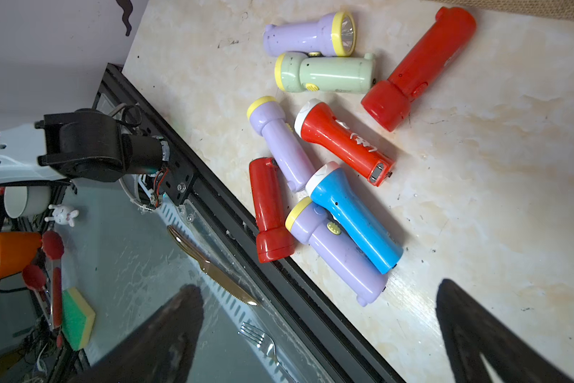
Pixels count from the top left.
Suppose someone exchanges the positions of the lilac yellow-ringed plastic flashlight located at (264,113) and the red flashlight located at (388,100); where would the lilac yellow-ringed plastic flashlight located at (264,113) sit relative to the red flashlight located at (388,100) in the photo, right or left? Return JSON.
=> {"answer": "right"}
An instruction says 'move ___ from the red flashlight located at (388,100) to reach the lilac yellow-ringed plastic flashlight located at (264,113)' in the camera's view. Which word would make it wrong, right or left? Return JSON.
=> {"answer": "right"}
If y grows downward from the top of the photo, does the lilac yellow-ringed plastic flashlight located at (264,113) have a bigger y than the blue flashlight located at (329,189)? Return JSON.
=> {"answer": "no"}
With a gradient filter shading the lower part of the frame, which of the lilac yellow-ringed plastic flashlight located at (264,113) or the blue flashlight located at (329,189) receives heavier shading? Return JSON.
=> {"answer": "the blue flashlight"}
